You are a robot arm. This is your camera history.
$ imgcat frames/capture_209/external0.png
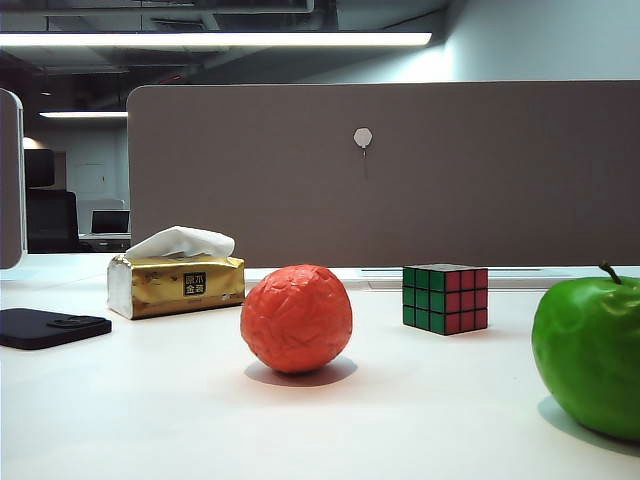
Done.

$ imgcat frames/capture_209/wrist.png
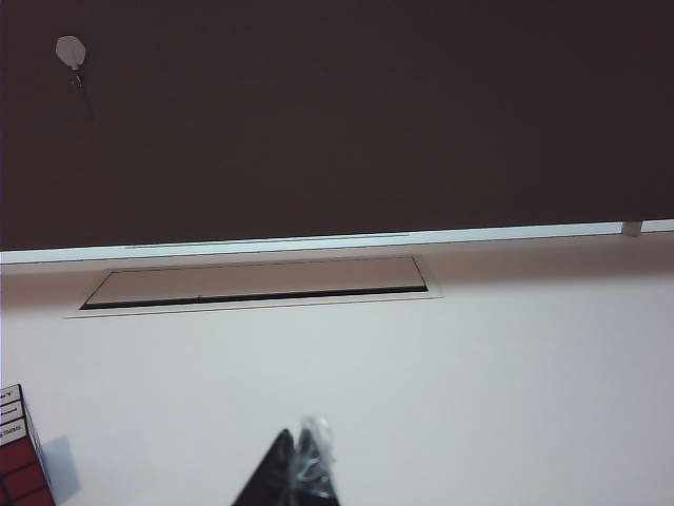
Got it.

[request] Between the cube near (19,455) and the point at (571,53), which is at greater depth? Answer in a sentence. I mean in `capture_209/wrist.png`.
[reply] Ranking the cube near (19,455) and the point at (571,53) by depth, the farther comes out as the point at (571,53).
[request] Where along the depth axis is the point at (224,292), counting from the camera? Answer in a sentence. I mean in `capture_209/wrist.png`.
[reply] The point at (224,292) is at a depth of 20.9 in.
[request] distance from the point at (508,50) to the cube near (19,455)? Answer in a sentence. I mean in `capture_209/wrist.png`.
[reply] The actual distance between the point at (508,50) and the cube near (19,455) is close to 22.3 in.
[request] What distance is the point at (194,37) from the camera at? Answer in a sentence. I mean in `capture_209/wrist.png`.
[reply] The z-distance from the camera to the point at (194,37) is 20.3 in.
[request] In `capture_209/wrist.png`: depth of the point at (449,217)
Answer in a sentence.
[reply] From the lens, the point at (449,217) is about 24.6 in away.
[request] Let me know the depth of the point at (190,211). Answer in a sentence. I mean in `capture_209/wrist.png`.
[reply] From where the picture was taken, the point at (190,211) is about 23.5 in away.
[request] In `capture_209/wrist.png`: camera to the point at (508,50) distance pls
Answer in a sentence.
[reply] The picture puts the point at (508,50) at a depth of 21.3 in.
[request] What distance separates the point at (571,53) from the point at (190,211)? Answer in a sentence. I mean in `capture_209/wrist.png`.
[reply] The actual distance between the point at (571,53) and the point at (190,211) is close to 19.0 in.
